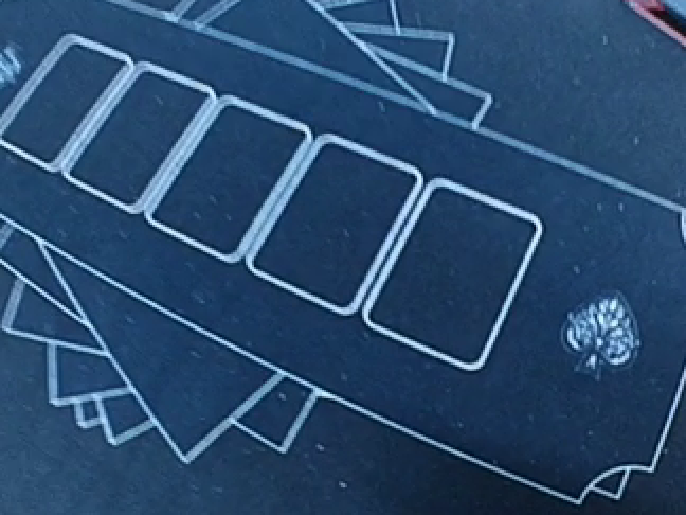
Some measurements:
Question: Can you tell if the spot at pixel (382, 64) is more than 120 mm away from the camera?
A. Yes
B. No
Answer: A. Yes

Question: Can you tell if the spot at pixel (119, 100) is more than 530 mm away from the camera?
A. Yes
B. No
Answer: B. No

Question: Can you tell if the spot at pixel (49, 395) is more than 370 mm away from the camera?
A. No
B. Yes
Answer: A. No

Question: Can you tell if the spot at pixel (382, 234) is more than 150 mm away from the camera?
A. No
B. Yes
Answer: B. Yes

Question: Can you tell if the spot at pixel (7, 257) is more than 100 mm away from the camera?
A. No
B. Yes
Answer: B. Yes

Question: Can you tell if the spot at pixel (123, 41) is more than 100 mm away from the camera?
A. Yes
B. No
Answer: A. Yes

